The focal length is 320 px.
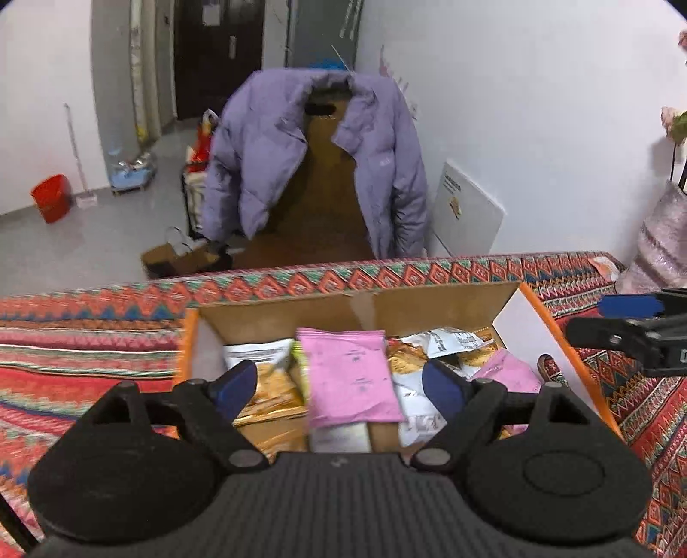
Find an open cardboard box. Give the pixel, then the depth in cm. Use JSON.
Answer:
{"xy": [356, 309], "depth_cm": 28.2}

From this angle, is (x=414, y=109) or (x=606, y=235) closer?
(x=606, y=235)

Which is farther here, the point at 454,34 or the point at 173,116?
the point at 173,116

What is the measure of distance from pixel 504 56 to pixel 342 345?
3.604ft

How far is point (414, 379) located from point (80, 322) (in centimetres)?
36.9

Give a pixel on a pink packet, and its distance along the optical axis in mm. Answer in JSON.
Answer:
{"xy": [350, 378], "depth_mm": 239}

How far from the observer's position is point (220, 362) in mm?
257

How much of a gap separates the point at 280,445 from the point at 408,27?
74.64 inches

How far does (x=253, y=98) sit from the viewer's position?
2.507ft

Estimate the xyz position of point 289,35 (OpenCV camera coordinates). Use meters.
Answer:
(-0.401, -1.951, 1.914)

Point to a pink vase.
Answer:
(661, 244)

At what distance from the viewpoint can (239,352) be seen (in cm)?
26.7

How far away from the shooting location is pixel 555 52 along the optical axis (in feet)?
1.835

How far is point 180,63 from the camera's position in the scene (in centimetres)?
297.1

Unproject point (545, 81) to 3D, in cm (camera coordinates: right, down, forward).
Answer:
(58.6, -58.6, 63.7)

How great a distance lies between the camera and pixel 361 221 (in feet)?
3.250

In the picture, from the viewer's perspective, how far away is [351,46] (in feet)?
6.754

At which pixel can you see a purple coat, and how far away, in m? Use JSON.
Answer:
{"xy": [270, 161], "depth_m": 0.827}

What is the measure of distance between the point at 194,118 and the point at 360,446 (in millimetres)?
4536

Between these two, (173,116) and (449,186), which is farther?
(173,116)

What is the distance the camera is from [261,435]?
0.759 ft

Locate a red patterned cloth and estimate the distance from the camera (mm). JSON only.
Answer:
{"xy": [86, 343], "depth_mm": 266}
